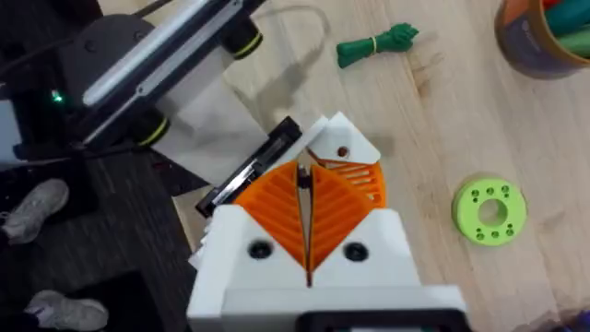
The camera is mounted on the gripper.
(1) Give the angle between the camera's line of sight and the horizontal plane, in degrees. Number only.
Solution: 84
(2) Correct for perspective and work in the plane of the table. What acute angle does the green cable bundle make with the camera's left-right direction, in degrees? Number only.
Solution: 15
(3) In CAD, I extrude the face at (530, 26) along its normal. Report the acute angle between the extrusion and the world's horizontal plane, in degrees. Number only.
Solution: 6
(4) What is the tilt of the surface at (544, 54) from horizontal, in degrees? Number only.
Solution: 85
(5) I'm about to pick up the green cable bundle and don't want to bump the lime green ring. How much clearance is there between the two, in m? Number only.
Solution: 0.185
